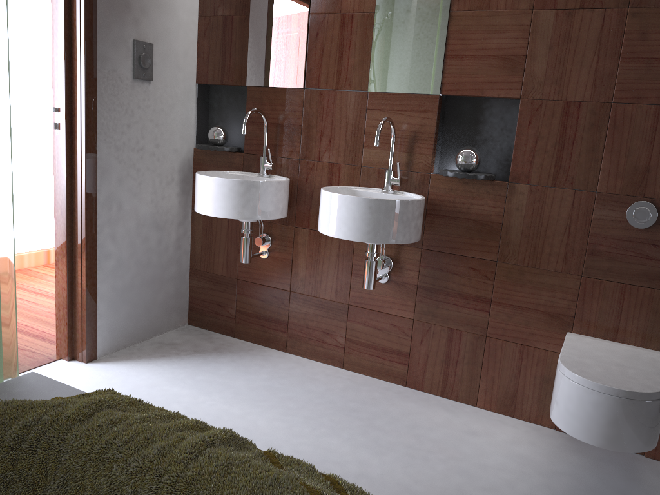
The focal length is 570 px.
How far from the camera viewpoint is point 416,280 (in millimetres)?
2464

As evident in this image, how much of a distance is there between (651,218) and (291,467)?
1620 mm

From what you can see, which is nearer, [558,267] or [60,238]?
[558,267]

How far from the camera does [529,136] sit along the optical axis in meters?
2.17

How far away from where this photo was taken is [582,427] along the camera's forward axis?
1.72 meters

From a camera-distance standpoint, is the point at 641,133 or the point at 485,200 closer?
the point at 641,133

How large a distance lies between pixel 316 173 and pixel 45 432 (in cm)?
176

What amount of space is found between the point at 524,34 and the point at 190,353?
200cm

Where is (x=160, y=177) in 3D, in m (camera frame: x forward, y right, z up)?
(2.75, -0.82, 0.34)

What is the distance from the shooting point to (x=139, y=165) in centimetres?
262

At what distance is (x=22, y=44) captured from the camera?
367cm

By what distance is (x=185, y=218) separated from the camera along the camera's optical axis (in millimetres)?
2961

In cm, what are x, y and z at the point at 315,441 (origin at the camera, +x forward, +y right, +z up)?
(205, -5, -70)

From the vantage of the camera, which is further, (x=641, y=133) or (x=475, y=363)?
(x=475, y=363)

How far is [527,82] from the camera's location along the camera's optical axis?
2147mm

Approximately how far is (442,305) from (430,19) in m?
1.17

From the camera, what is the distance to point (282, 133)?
2.67 m

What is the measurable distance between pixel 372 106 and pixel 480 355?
115 cm

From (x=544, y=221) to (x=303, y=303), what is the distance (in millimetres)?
1160

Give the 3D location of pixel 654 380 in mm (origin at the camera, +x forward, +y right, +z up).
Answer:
(1723, 978, -401)

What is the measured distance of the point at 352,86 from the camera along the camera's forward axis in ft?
8.12

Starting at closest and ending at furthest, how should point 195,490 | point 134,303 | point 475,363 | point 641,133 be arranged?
point 195,490 < point 641,133 < point 475,363 < point 134,303

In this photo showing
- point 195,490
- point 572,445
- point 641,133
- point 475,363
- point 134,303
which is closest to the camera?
point 195,490
